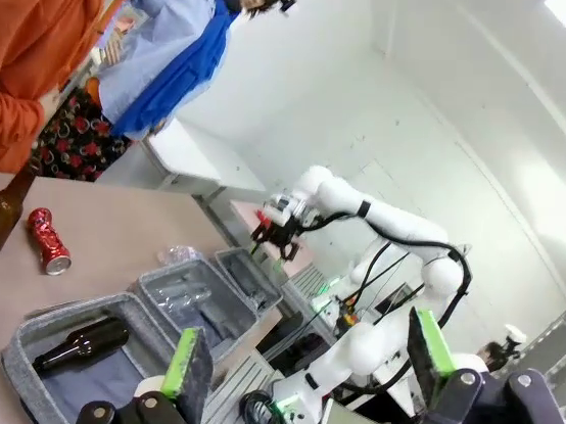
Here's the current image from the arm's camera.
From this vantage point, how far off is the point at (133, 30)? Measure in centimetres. 117.5
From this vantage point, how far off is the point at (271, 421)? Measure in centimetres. 98.7
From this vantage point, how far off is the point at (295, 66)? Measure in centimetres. 319.8
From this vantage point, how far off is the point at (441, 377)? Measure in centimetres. 9.4
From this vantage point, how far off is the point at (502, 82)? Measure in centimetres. 215.1
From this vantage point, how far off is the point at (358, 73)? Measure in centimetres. 373.5
